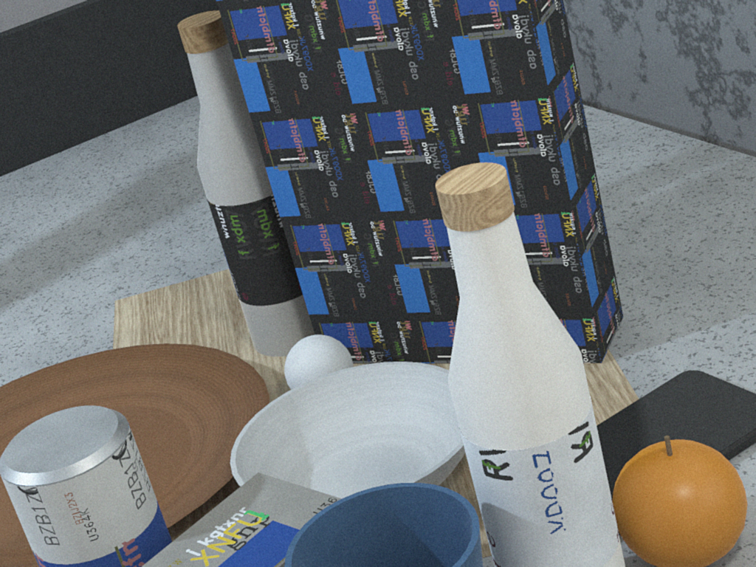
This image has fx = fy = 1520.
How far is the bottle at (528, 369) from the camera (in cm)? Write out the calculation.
Real span ≈ 5.9 cm
Edges: (448, 386), (581, 358)
Apparent span = √((581 - 448)² + (386 - 358)²) = 136 px
Distance from the camera = focal length × real span / apparent span = 1520 × 5.9 / 136 = 65.9 cm
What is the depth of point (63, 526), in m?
0.726
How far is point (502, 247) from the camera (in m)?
0.628
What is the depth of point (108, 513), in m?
0.730
